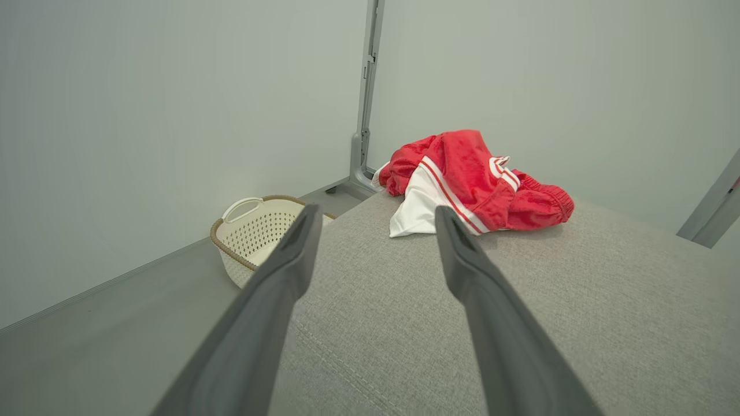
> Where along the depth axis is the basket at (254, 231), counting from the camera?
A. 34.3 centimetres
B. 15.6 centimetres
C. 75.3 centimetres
C
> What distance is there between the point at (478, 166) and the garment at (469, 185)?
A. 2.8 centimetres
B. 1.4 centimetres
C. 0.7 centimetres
A
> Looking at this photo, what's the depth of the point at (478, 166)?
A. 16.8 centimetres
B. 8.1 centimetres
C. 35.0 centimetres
C
